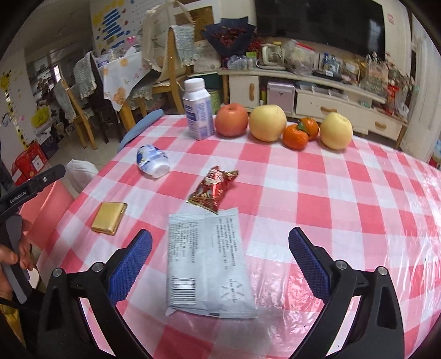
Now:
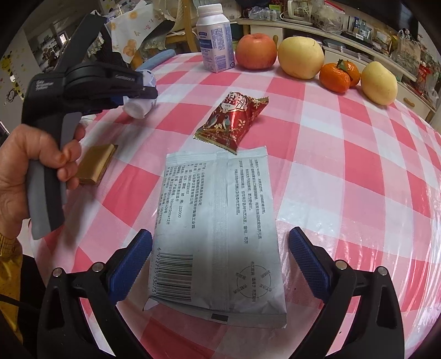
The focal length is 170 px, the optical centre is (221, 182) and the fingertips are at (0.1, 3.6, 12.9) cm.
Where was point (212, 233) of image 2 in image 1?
[205, 265]
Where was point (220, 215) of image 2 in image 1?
[209, 254]
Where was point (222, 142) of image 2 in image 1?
[207, 206]
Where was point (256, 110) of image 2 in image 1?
[230, 180]
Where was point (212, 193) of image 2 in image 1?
[203, 241]
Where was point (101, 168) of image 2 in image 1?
[115, 221]
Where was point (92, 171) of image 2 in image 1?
[108, 223]
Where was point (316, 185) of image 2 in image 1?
[273, 230]
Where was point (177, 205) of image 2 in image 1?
[181, 250]
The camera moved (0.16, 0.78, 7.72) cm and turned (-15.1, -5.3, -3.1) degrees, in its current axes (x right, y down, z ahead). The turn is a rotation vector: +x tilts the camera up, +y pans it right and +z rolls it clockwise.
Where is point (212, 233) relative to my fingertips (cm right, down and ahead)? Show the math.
Match in image 1: (205, 265)
Lens distortion: too large to triangulate
Estimated depth ~ 10.7 cm
Right of the camera = (x - centre x) * depth / focal length = (212 - 221) * 10.7 / 170 = -0.6 cm
Down from the camera = (y - centre y) * depth / focal length = (233 - 182) * 10.7 / 170 = 3.2 cm
From the fingertips = (right, down, depth) - fingertips = (-0.6, 3.2, 10.7) - (0.1, 3.6, 12.9) = (-0.7, -0.4, -2.2) cm
Would the fingertips close on that exact spot? yes
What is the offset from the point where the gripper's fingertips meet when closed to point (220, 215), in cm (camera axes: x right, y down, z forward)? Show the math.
Match in image 1: (209, 254)
Lens distortion: too large to triangulate
Estimated depth ~ 11.3 cm
Right of the camera = (x - centre x) * depth / focal length = (220 - 221) * 11.3 / 170 = -0.1 cm
Down from the camera = (y - centre y) * depth / focal length = (215 - 182) * 11.3 / 170 = 2.2 cm
From the fingertips = (right, down, depth) - fingertips = (-0.1, 2.2, 11.3) - (0.1, 3.6, 12.9) = (-0.2, -1.4, -1.6) cm
Would the fingertips close on that exact spot? no
